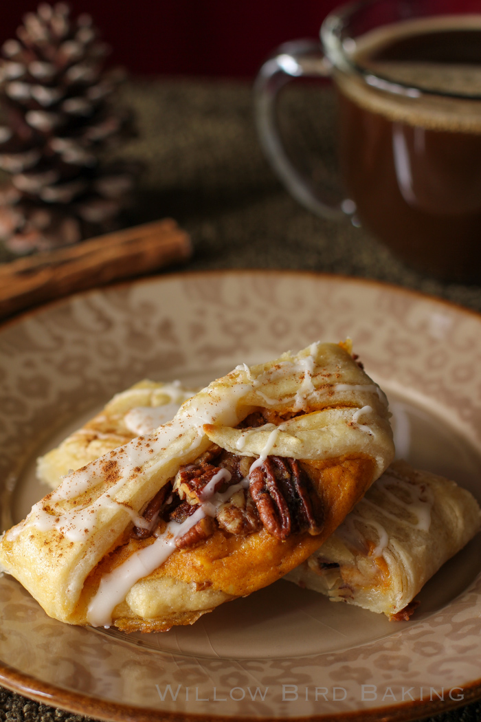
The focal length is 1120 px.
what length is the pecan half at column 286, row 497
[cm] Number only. 2.4
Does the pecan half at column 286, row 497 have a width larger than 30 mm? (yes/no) no
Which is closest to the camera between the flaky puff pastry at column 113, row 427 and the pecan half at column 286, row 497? pecan half
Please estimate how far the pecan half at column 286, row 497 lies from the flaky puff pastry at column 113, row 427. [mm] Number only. 84
